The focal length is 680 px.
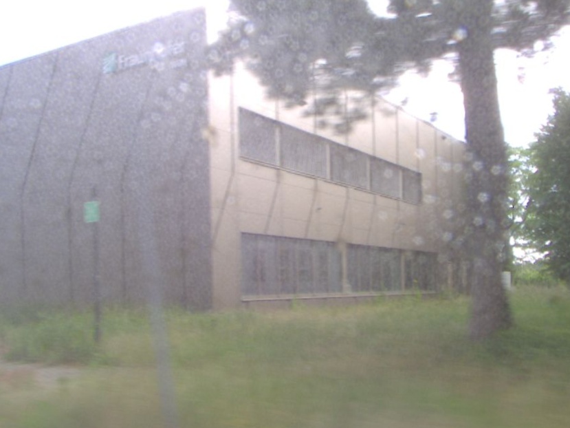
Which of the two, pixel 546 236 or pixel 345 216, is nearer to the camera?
pixel 345 216

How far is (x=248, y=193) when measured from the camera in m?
23.2

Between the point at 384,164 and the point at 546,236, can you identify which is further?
the point at 546,236

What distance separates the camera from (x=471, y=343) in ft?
37.2

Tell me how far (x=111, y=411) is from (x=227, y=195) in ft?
54.2

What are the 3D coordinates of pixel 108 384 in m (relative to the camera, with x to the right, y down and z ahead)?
(-1.73, 1.61, 6.50)

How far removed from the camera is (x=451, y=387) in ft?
24.6

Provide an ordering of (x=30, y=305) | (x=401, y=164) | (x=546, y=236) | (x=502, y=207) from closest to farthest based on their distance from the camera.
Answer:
(x=502, y=207) → (x=30, y=305) → (x=401, y=164) → (x=546, y=236)

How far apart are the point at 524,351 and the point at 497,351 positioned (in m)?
0.49

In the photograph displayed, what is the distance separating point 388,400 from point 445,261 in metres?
34.8

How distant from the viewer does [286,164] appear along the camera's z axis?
2565 cm

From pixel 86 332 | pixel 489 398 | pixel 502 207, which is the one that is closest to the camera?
pixel 489 398

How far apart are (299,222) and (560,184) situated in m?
28.7

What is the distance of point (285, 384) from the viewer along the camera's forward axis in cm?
783

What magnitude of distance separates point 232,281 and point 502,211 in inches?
471

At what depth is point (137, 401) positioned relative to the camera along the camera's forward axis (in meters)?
5.85

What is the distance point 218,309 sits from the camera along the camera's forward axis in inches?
839

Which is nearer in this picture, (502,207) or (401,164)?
(502,207)

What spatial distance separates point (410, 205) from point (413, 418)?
30340mm

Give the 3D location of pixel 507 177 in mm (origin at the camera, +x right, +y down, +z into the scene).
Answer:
(3801, -582, 11683)

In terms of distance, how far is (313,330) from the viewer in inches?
659

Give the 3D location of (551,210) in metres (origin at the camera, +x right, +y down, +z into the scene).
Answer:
(19.84, -0.18, 50.67)

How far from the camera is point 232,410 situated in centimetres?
546
